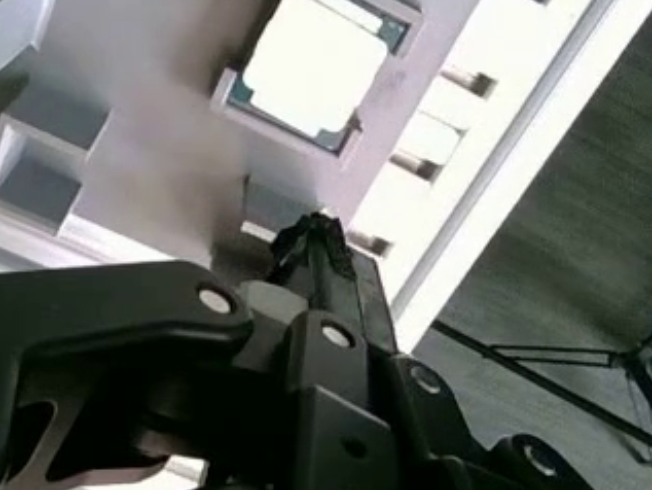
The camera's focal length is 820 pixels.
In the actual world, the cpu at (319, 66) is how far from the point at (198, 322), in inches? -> 8.3 inches or so.
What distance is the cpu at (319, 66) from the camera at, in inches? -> 12.0 inches.
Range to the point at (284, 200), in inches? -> Its depth is about 13.3 inches.
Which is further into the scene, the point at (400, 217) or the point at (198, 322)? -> The point at (400, 217).
